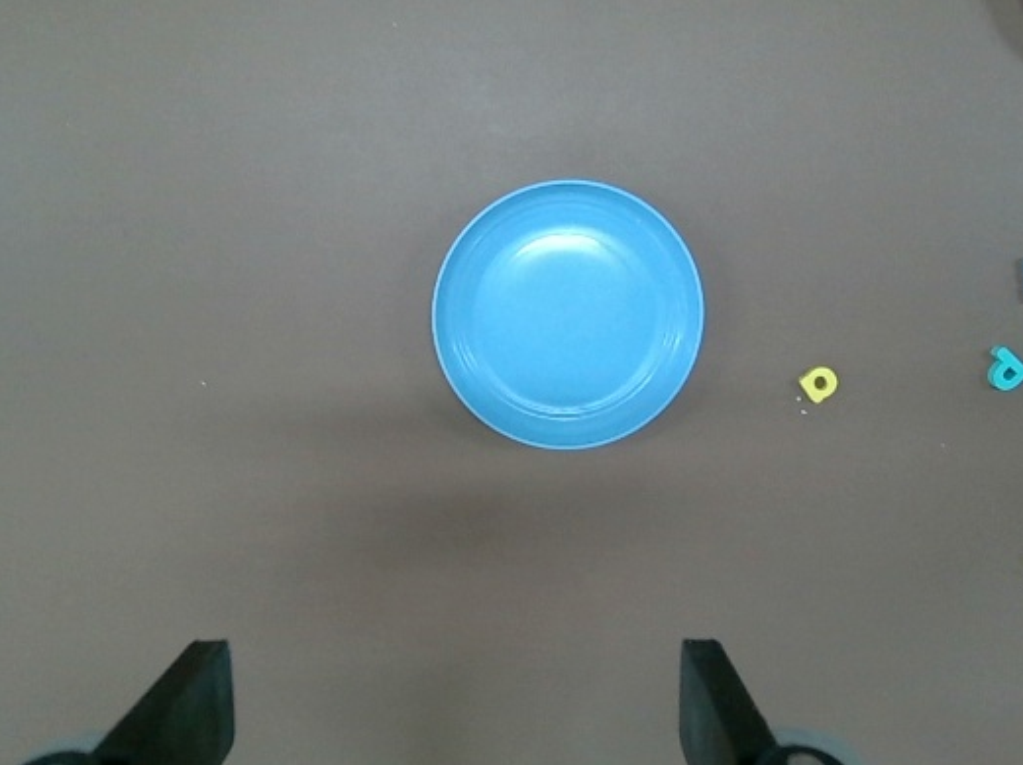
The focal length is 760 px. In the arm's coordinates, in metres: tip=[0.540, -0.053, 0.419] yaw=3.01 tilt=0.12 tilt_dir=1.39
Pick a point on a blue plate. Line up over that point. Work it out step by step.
Blue plate: pixel (568, 310)
Going straight down, the gripper lands at: (495, 339)
Error right in the image ≈ 0.055 m
Error up in the image ≈ 0.020 m
Image right, in the arm's axes = (cos(yaw), sin(yaw)) = (cos(3.01), sin(3.01)) = (-0.991, 0.131)
Image up, in the arm's axes = (-sin(yaw), cos(yaw)) = (-0.131, -0.991)
Move = error right · image right + error up · image up = 0.055 · (-0.991, 0.131) + 0.020 · (-0.131, -0.991) = (-0.057, -0.013) m
Target = tip + move = (0.540, -0.053) + (-0.057, -0.013) = (0.483, -0.066) m
Length of the move = √((-0.057)² + (-0.013)²) = 0.058 m
Already lined up (within 0.02 m)? 0.058 ≥ 0.02, so no
